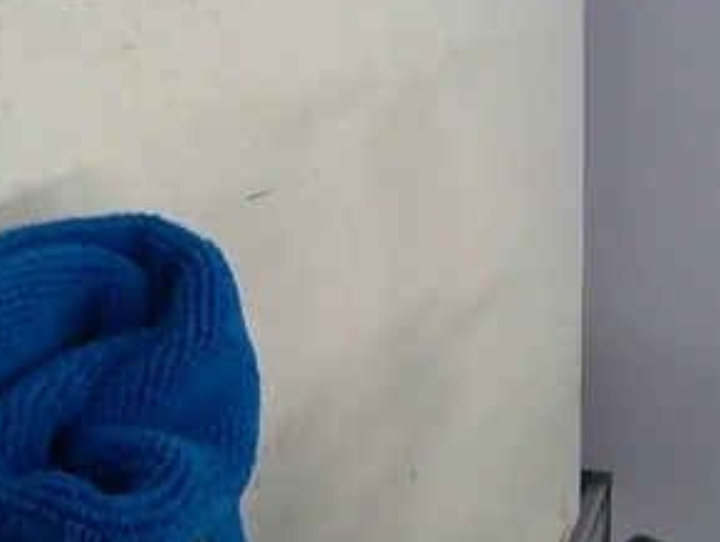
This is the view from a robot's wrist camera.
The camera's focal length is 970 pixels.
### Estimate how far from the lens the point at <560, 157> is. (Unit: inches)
20.4 inches

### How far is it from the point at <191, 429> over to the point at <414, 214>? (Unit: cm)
19.0 centimetres

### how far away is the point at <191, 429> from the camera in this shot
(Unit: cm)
13.0 centimetres

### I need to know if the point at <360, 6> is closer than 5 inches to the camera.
No

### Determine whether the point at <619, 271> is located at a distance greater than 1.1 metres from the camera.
No

